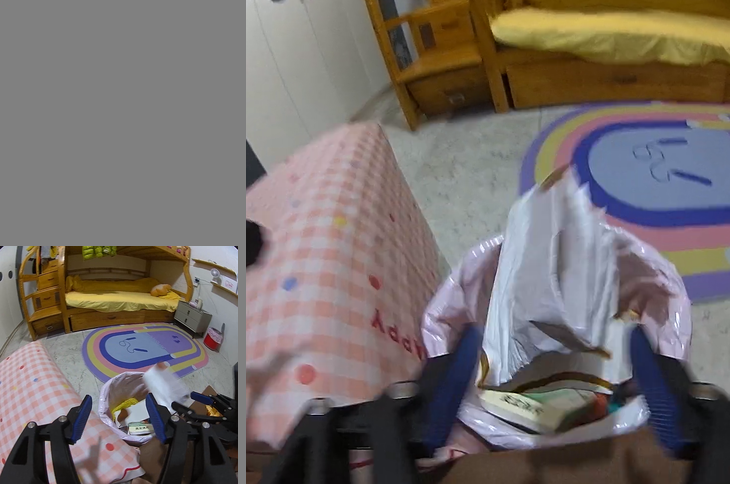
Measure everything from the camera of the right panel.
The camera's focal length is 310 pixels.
* **the lined bin near (669, 310) depth estimate:** 25.4 centimetres
* **additional distance point (525, 56) beyond point (693, 186):** 34.1 centimetres
* **point (486, 59) depth estimate:** 108.2 centimetres
* **the lined bin near (669, 310) ↔ point (486, 59) distance:** 116.4 centimetres
* **proximity winner point (446, 459) vs point (467, 60):** point (446, 459)
* **camera range to point (353, 329):** 21.5 centimetres
* **Distance (point (446, 459), point (467, 60)):** 131.4 centimetres
* **line length point (525, 56) to point (502, 13):** 47.7 centimetres
